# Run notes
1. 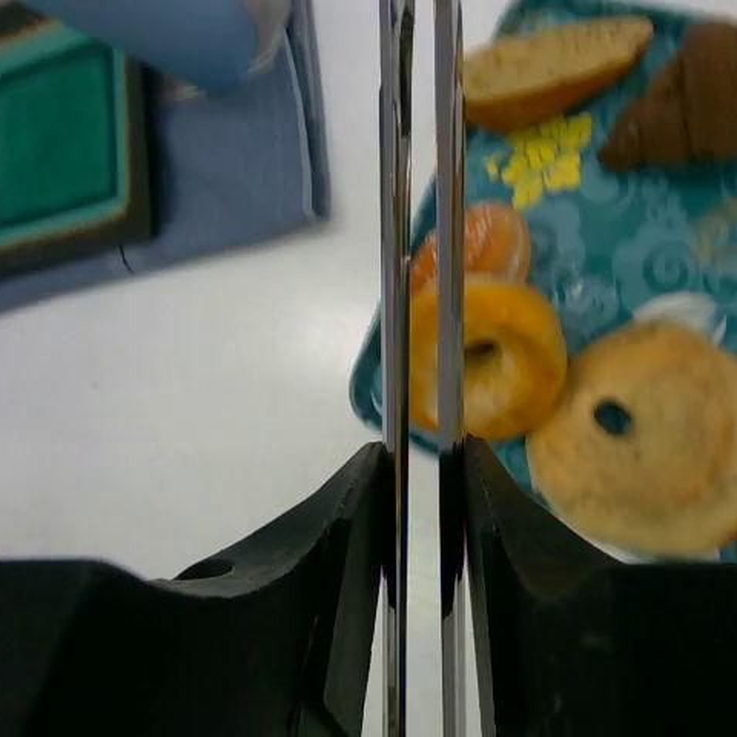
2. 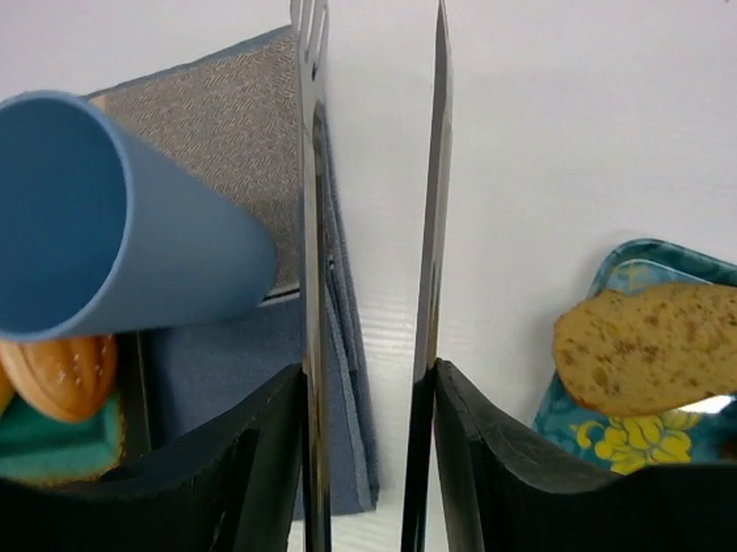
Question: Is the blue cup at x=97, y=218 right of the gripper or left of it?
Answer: left

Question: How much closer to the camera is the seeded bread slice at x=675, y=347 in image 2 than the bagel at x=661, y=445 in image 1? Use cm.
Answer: 3.9

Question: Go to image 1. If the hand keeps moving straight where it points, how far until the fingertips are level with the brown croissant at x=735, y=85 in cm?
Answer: 17.3

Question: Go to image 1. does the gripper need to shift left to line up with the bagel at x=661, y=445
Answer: no

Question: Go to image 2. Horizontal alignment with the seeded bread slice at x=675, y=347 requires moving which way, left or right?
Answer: right

